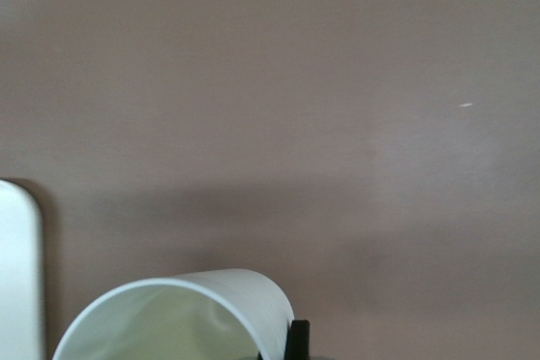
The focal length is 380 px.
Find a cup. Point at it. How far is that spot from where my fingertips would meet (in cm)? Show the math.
Where the fingertips would meet: at (287, 340), depth ≈ 16.4 cm
Cup: at (153, 328), depth ≈ 16.5 cm
Ahead = object depth − fingertip depth = 16.5 − 16.4 = 0.1 cm
Right of the fingertips ≈ -6.0 cm
Down from the fingertips ≈ -0.4 cm
Distance = √(ahead² + right² + down²) = √(0.1² + (-6.0)² + (-0.4)²) = 6.0 cm
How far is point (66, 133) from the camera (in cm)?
29.5
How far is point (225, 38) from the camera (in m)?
0.286
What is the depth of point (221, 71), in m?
0.288
